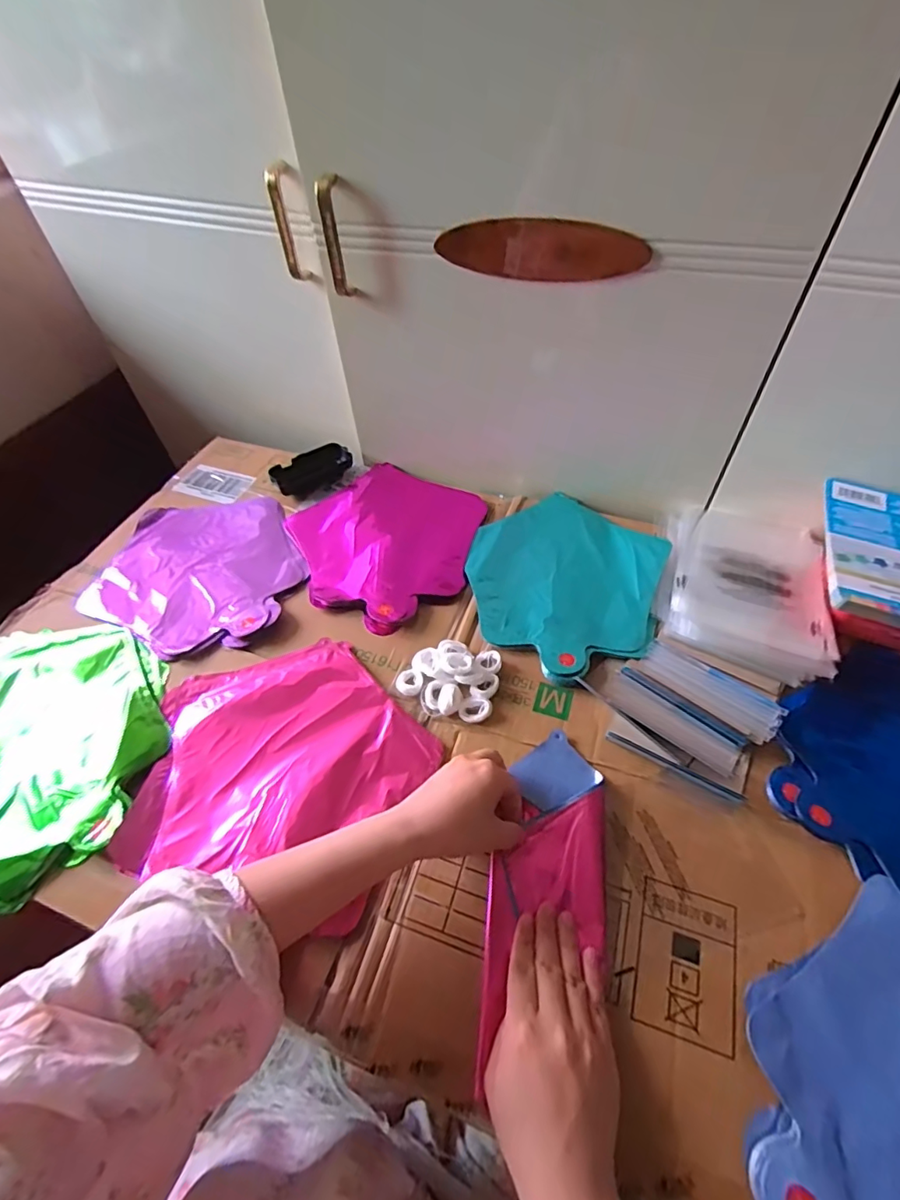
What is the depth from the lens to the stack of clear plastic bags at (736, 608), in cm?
56.5
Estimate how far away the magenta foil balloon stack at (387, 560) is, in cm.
62.7
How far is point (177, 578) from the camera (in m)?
0.59
